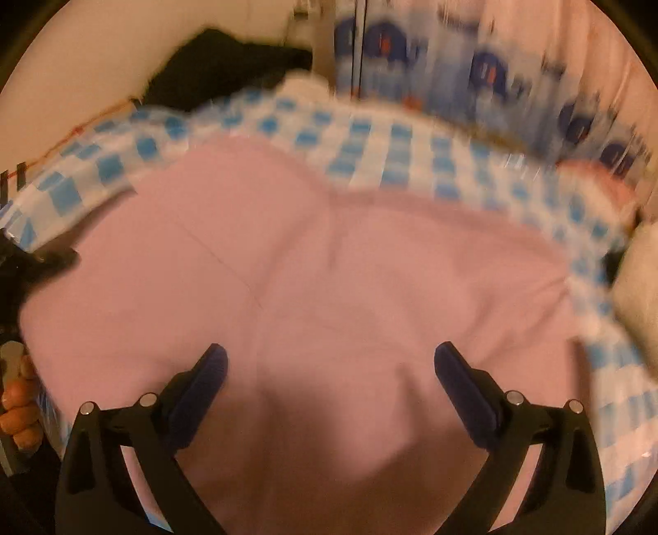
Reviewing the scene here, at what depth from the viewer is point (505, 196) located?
462 millimetres

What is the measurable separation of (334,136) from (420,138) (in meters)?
0.23

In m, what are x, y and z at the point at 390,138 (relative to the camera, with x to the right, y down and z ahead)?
(0.153, -0.347, 0.560)

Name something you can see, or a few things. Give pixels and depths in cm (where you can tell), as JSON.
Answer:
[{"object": "checked cover", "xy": [391, 152], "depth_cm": 53.1}, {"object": "pink cloth", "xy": [598, 178]}]

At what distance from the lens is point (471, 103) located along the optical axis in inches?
25.33

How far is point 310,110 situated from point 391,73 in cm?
44.2

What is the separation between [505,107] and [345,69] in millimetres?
614

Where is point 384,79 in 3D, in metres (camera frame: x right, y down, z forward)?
(0.207, -0.745, 0.732)

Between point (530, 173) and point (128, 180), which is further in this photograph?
point (530, 173)

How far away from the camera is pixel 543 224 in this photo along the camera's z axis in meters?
0.42

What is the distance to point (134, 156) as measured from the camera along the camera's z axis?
35.5 cm

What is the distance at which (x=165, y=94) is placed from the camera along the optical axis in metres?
0.47

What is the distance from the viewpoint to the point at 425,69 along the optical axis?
2.104 feet

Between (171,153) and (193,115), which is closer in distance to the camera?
(171,153)

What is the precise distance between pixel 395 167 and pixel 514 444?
1.749 feet

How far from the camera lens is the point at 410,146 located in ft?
1.79

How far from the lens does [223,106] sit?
1.917 ft
